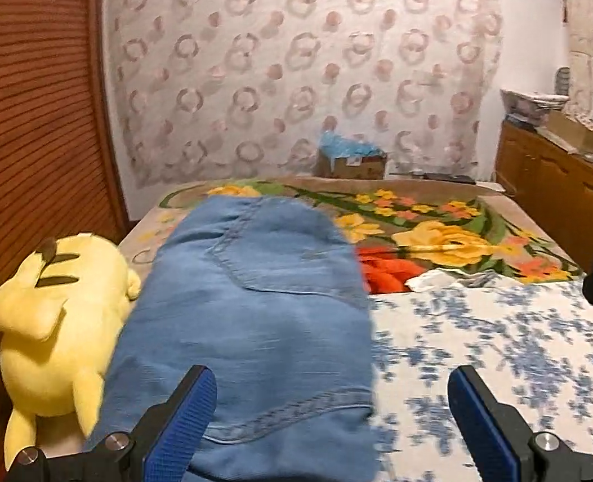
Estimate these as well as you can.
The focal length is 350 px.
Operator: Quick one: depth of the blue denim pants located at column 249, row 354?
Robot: Roughly 17 centimetres.
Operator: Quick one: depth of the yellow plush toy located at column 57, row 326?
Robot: Roughly 41 centimetres.
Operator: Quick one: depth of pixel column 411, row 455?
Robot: Roughly 20 centimetres.
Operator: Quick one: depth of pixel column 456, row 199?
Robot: Roughly 129 centimetres.
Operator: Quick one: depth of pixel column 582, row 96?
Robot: Roughly 140 centimetres.
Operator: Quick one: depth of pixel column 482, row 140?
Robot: Roughly 196 centimetres.
